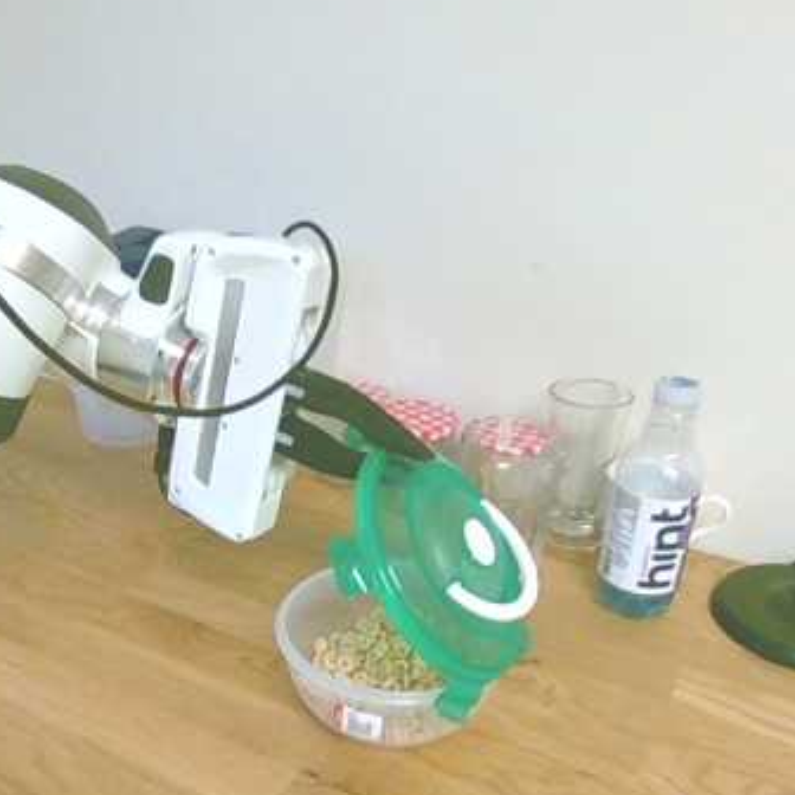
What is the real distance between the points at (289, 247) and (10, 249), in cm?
16.1
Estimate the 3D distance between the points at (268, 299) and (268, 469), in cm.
12.3
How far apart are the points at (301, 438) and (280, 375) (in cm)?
4.2
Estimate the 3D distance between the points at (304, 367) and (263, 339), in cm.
3.1
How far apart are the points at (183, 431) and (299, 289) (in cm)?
13.1
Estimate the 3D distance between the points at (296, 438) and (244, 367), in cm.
5.5
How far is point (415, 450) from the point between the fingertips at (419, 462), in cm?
1.5
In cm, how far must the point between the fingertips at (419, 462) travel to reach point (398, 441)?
2.1
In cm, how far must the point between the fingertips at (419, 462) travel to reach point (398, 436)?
2.2
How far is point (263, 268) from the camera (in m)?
0.552
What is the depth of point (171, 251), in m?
0.565
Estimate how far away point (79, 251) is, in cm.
56.2
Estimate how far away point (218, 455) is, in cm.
61.6
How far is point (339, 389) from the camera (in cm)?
57.9
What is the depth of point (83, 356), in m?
0.614
